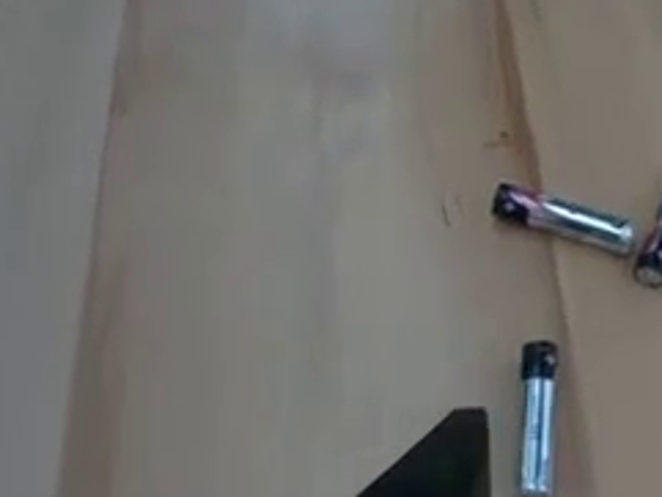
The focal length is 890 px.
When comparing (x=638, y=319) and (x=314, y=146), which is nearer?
(x=638, y=319)

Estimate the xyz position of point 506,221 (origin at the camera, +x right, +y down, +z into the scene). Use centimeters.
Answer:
(5.4, -0.8, 27.2)

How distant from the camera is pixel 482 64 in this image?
0.310m

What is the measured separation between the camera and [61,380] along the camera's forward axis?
0.854ft

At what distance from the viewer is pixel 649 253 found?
0.252 metres

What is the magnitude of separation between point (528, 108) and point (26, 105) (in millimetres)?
167

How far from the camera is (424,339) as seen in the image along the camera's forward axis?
0.831ft

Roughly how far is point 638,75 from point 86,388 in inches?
7.96

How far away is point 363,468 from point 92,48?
0.184m

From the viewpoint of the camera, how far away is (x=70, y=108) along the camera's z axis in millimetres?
318

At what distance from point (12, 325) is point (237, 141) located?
0.287 feet

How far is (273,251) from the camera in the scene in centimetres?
27.6

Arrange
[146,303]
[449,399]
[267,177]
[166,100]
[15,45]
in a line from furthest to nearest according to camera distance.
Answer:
[15,45]
[166,100]
[267,177]
[146,303]
[449,399]

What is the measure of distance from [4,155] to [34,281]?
0.170 ft

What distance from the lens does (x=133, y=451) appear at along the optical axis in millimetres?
246

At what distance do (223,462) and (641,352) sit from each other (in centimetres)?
11.8

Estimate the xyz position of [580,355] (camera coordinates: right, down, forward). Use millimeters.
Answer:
(70, 30, 244)

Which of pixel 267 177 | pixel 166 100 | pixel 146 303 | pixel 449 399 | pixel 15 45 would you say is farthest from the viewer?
pixel 15 45

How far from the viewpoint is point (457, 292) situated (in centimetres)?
26.1

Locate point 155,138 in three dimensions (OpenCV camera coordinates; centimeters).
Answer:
(-5.5, -3.5, 30.6)

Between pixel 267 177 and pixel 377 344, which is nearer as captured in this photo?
pixel 377 344

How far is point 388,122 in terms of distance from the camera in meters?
0.299

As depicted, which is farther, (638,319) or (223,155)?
(223,155)
